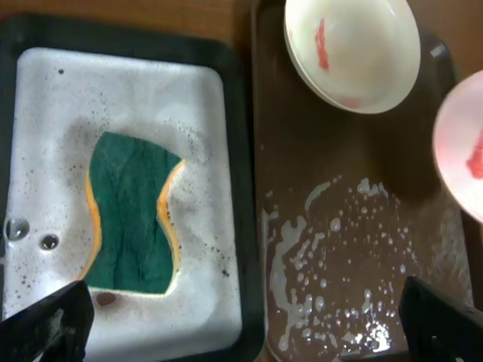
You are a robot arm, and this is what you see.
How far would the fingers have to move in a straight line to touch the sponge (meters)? 0.171 metres
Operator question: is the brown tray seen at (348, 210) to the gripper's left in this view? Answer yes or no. no
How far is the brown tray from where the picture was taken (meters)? 0.350 metres
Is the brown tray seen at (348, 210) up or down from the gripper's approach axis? down
